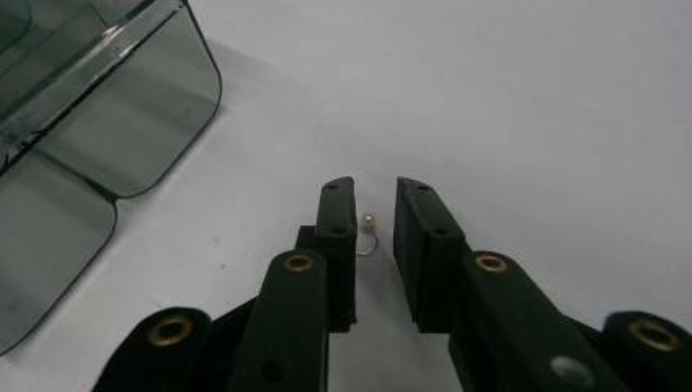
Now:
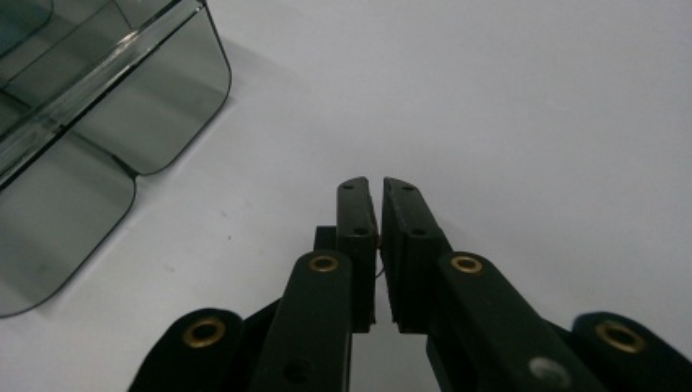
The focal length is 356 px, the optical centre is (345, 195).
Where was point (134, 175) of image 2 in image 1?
[114, 199]
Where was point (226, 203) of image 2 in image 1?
[218, 226]
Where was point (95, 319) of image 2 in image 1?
[71, 365]
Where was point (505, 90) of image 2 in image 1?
[527, 88]
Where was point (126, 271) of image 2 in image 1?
[107, 308]
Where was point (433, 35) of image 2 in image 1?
[443, 29]
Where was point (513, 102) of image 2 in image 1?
[537, 101]
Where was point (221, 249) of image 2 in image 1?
[213, 279]
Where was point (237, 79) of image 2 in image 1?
[229, 85]
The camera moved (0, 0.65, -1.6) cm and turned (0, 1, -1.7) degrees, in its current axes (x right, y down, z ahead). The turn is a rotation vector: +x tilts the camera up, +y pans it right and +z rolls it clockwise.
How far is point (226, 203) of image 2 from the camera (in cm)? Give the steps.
In image 1: (218, 226)
Lens distortion: small
With the camera's turn undone = (218, 226) rotated by (0, -1, 1.7) degrees = (210, 222)
Disparity in y = 222 - 203 = 19 px
Pixels from centre = 222 - 195 = 27 px
Depth = (focal length * move down - pixels from centre * move ahead) / disparity = (356 * 0.65 - 27 * (-1.6)) / 19 = (231.4 - (-43.2)) / 19 = 274.6 / 19 = 14.5 cm
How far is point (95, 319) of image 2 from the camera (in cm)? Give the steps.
In image 1: (71, 365)
Lens distortion: small
With the camera's turn undone = (71, 365) rotated by (0, -1, 1.7) degrees = (56, 359)
Disparity in y = 359 - 319 = 40 px
Pixels from centre = 359 - 195 = 164 px
Depth = (focal length * move down - pixels from centre * move ahead) / disparity = (356 * 0.65 - 164 * (-1.6)) / 40 = (231.4 - (-262.4)) / 40 = 493.8 / 40 = 12.3 cm
